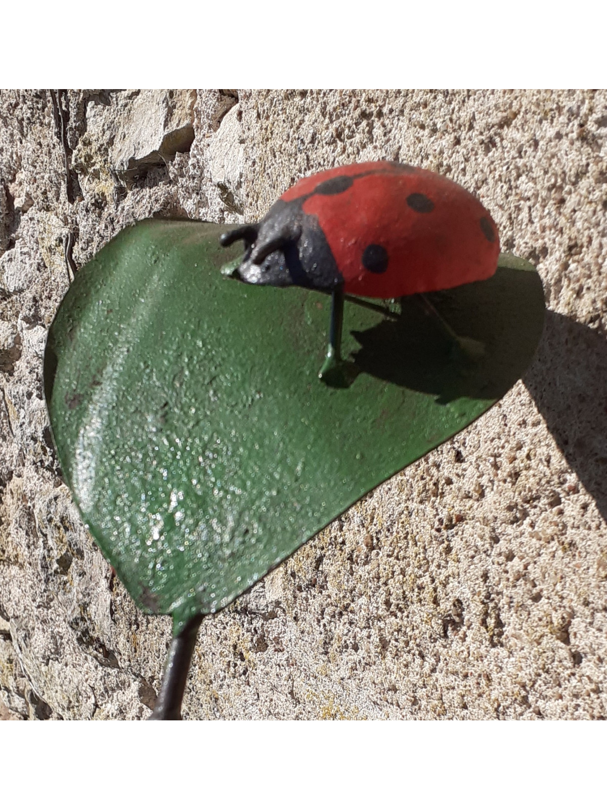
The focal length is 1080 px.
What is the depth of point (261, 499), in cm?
23.6
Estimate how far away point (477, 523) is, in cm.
35.3
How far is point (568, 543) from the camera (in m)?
0.318
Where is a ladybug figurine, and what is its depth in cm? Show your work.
Location: (369, 238)
Endpoints: (223, 245), (493, 226)
Span in the image = sqrt((493 - 223)^2 + (245 - 226)^2) = 271 px
Real span: about 6.0 cm
Depth = focal length * real span / span in the image = 1080 * 6.0 / 271 = 23.9 cm
